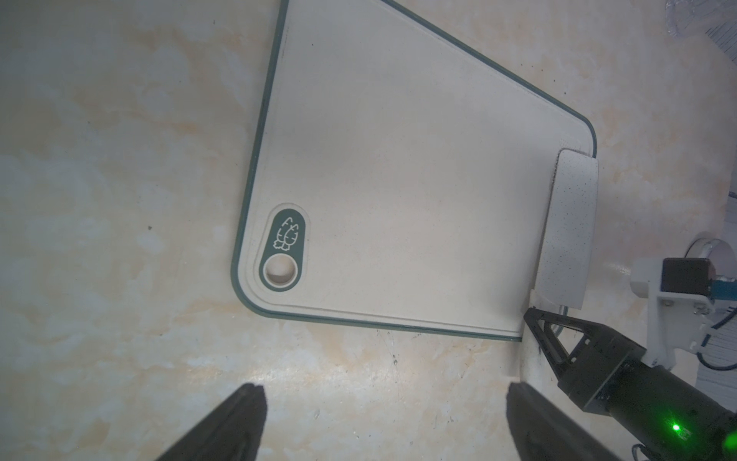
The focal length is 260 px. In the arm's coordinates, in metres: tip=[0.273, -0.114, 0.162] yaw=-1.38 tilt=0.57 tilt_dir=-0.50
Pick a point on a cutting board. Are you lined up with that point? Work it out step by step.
Cutting board: pixel (399, 179)
Where the gripper would land: (310, 288)
Offset right in the image ≈ 0.089 m
Offset up in the image ≈ 0.095 m
Image right, in the arm's axes = (cos(yaw), sin(yaw)) = (cos(-1.38), sin(-1.38)) = (0.190, -0.982)
Image up, in the arm's axes = (-sin(yaw), cos(yaw)) = (0.982, 0.190)
Move = offset right · image right + offset up · image up = 0.089 · (0.190, -0.982) + 0.095 · (0.982, 0.190) = (0.110, -0.069) m
New position = tip + move = (0.273, -0.114) + (0.110, -0.069) = (0.383, -0.183) m
Length of the move = √(0.110² + (-0.069)²) = 0.130 m
Lined up (within 0.02 m)? 0.130 ≥ 0.02, so no
